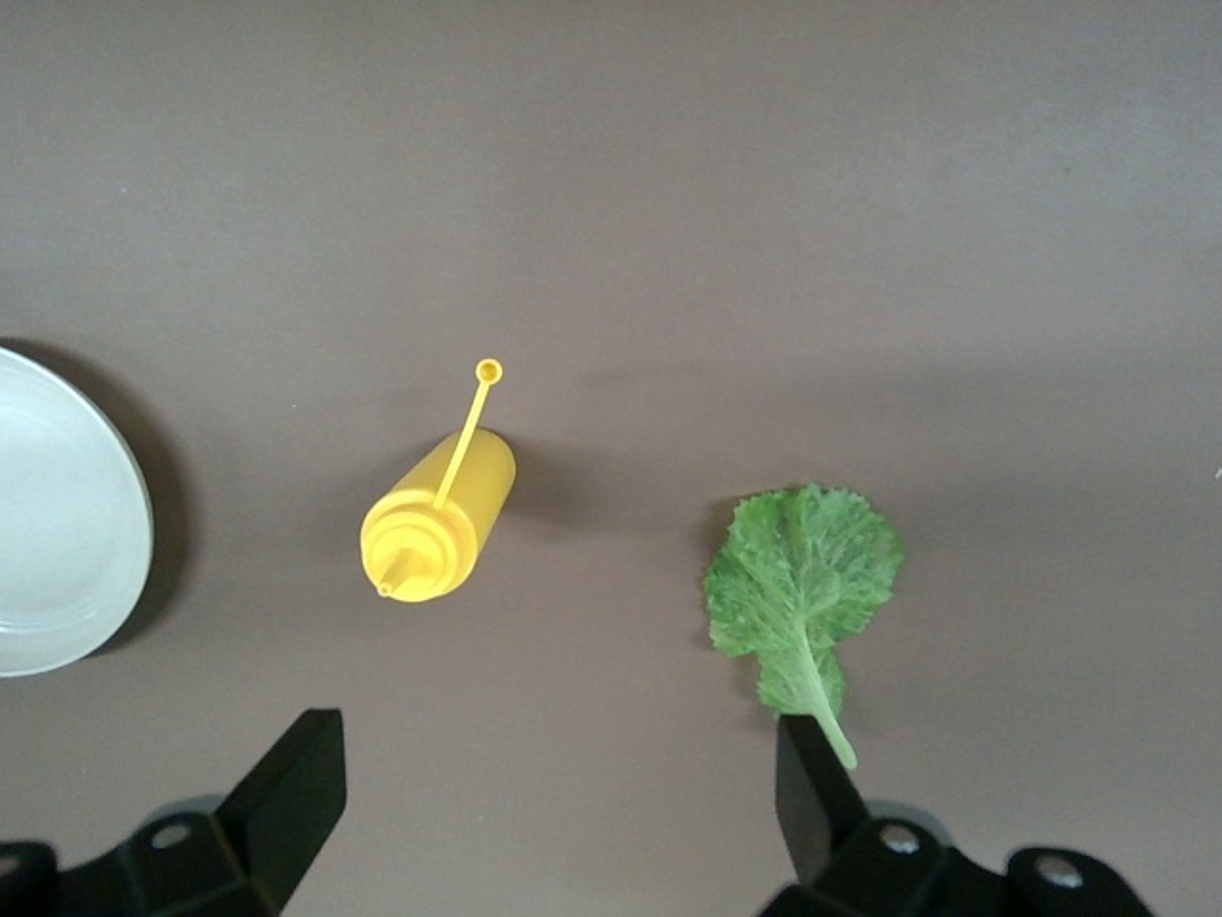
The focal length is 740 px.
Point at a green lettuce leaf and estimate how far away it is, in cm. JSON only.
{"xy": [799, 577], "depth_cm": 43.4}
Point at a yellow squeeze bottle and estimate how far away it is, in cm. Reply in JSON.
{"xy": [426, 530], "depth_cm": 28.8}
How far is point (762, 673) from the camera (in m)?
0.45
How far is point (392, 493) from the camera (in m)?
0.30
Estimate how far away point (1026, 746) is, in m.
0.49
